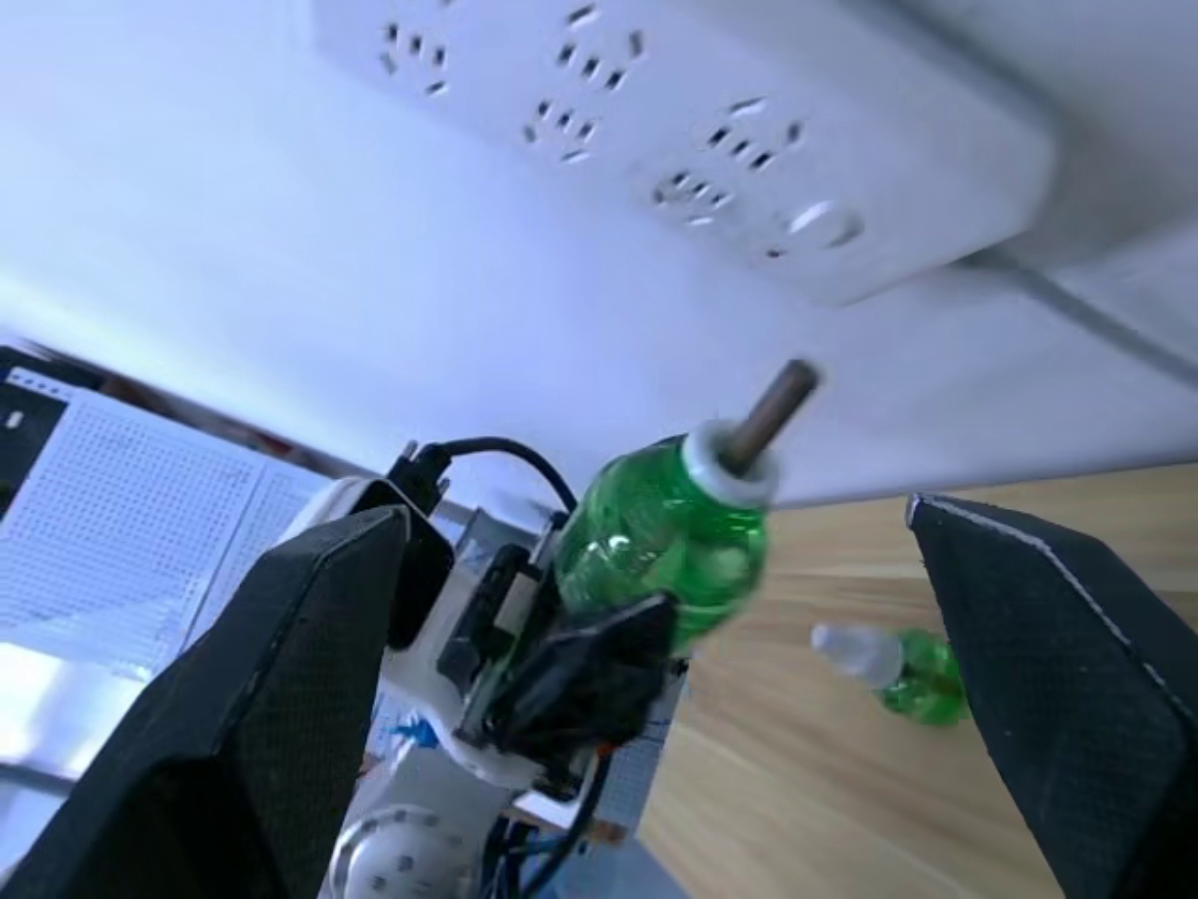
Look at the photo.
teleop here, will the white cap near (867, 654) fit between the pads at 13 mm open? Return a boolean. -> false
